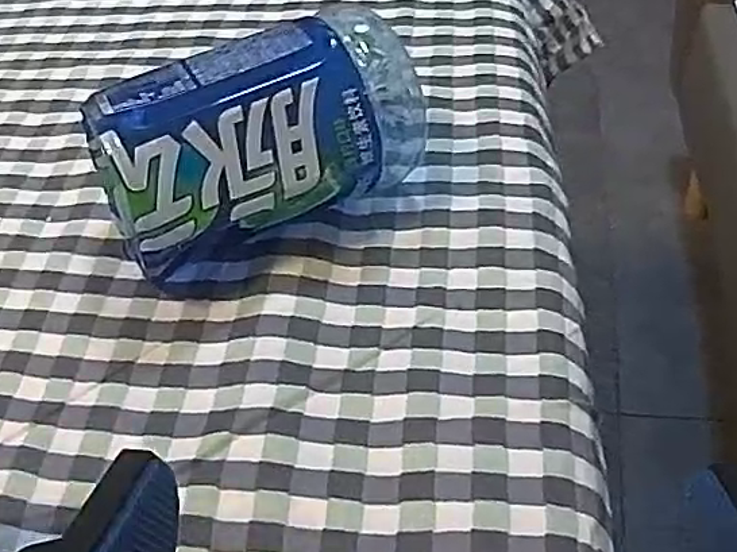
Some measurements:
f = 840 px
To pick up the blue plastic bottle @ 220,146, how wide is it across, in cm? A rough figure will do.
In reality, the blue plastic bottle @ 220,146 is 6 cm wide.
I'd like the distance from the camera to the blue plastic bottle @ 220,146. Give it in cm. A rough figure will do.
The distance from the camera to the blue plastic bottle @ 220,146 is 26 cm.
